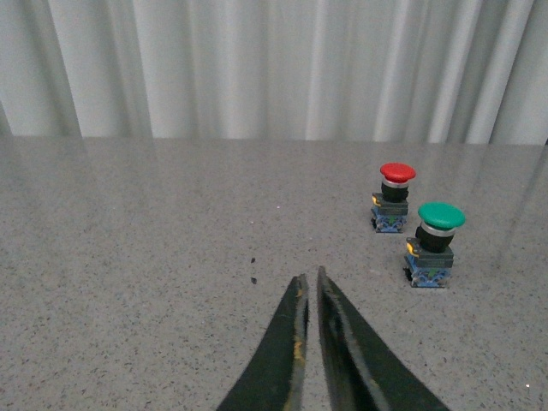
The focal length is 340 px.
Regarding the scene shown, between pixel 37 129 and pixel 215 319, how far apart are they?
686 millimetres

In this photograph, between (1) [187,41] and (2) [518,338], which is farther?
(1) [187,41]

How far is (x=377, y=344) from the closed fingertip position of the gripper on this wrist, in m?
0.034

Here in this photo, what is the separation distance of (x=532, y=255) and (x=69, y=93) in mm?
832

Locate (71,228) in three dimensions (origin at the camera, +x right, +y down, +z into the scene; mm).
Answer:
(-244, 21, 410)

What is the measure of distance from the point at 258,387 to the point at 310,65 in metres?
0.648

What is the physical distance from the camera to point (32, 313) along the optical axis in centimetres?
29.0

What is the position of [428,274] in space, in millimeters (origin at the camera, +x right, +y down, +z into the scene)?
(143, 59, 313)

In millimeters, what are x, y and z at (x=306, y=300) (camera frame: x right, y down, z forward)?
(8, 23, 86)

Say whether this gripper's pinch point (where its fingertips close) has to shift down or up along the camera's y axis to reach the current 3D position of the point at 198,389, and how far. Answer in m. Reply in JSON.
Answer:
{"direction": "down", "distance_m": 0.100}

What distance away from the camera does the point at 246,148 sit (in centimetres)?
65.9

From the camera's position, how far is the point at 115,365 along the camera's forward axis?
248 millimetres

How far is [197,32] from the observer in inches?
25.24

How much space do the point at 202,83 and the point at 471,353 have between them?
2.076 ft

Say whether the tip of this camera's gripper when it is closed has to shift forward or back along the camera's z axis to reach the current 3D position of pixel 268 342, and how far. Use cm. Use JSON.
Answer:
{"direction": "back", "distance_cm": 3.1}

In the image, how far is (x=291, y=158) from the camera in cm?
61.2

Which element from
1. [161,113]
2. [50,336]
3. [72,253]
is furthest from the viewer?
[161,113]

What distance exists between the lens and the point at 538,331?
10.89 inches

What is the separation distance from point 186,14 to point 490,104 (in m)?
0.610

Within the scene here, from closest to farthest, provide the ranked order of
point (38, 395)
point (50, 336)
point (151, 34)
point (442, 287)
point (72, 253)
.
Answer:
point (38, 395) < point (50, 336) < point (442, 287) < point (72, 253) < point (151, 34)

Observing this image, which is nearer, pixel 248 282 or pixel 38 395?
pixel 38 395

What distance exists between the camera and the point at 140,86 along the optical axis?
2.221 feet

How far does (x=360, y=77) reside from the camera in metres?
0.664

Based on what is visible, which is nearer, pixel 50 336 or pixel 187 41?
pixel 50 336

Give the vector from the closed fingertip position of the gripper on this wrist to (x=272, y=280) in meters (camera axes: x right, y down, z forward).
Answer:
(-0.010, 0.046, 0.227)

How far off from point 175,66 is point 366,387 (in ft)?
2.305

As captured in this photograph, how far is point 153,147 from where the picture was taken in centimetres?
66.3
